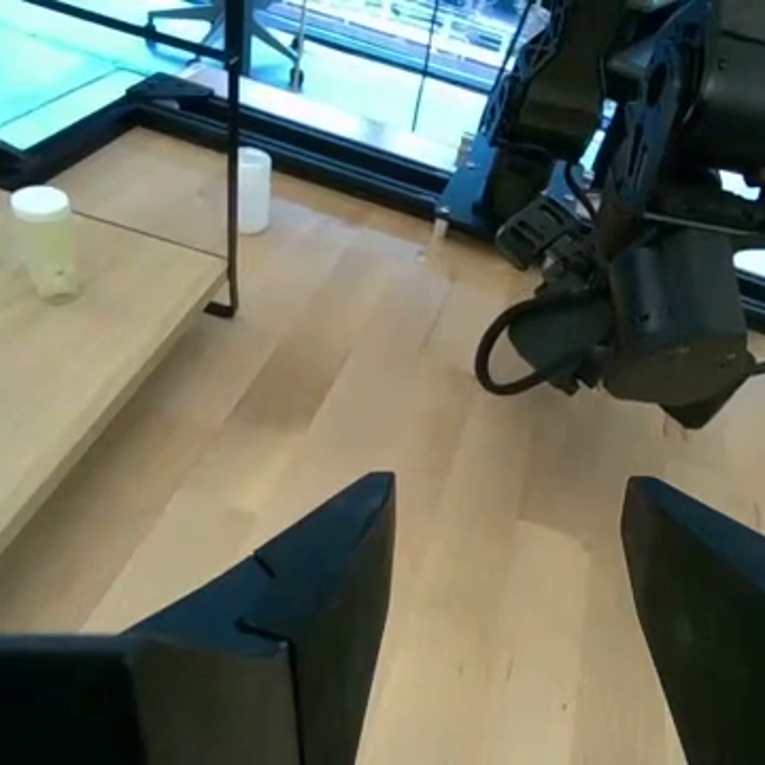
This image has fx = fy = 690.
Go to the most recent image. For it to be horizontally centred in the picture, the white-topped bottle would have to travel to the right.
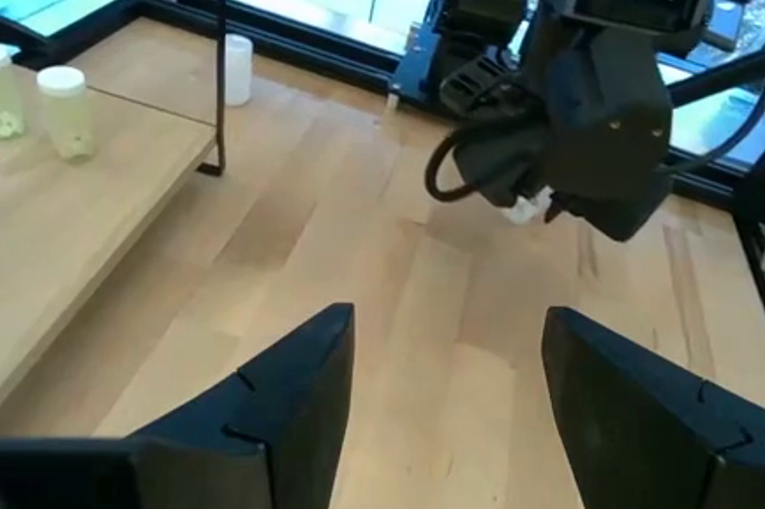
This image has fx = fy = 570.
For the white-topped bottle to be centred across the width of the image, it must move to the right.
